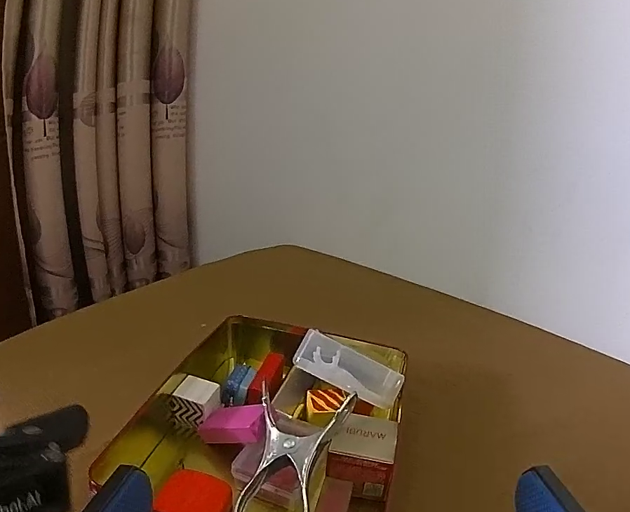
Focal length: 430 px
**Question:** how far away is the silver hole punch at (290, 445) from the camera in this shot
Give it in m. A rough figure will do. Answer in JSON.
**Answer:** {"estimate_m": 0.24}

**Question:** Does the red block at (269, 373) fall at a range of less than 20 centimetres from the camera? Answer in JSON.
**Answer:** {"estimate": false}

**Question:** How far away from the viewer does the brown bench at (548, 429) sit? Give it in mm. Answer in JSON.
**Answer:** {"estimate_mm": 352}

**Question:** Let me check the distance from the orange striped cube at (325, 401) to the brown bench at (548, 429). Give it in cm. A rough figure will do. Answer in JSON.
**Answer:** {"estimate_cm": 23}

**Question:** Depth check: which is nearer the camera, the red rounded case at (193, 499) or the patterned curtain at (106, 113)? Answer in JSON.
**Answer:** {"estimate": "red rounded case"}

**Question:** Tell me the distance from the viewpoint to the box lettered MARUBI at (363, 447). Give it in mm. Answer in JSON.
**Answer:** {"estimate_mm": 260}

